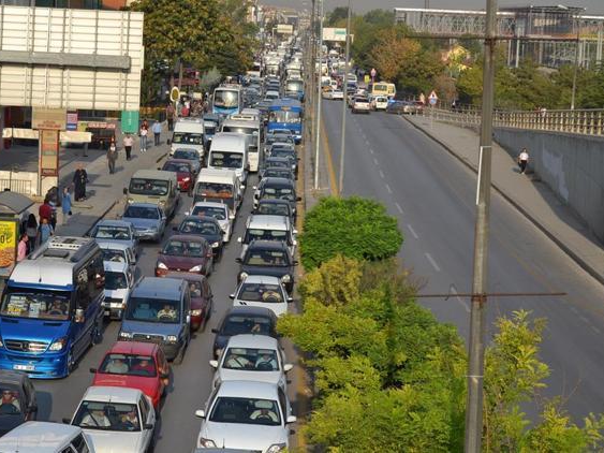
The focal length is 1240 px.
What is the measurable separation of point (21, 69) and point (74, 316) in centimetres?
795

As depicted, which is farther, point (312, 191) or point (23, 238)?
point (312, 191)

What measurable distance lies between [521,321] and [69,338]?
13563mm

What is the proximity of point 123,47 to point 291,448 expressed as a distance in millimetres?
13495

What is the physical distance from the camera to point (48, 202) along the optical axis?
41.4 m

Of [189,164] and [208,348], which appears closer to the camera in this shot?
[208,348]

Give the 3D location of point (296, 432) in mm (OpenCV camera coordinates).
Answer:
(-96, 3690, 22267)

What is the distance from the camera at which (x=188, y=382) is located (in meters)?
25.6

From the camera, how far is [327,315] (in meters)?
21.2

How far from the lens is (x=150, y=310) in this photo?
2736 centimetres

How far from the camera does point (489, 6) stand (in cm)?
1192

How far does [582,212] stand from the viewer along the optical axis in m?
51.6

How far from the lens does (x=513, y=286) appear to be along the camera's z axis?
37.4 m

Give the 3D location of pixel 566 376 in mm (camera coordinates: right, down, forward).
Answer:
(5700, 3220, 26756)

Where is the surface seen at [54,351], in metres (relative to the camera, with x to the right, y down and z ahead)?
(-4.98, 2.51, 24.82)

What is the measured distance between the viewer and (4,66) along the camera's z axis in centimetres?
3066

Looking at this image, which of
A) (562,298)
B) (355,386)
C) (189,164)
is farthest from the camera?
(189,164)

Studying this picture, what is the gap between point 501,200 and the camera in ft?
189

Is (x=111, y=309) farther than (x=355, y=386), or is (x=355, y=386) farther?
(x=111, y=309)

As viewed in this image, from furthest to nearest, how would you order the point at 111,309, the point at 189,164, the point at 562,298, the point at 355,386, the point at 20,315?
1. the point at 189,164
2. the point at 562,298
3. the point at 111,309
4. the point at 20,315
5. the point at 355,386

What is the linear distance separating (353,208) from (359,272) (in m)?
8.28

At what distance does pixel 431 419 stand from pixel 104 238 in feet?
77.6

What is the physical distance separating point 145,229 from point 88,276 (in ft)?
45.9
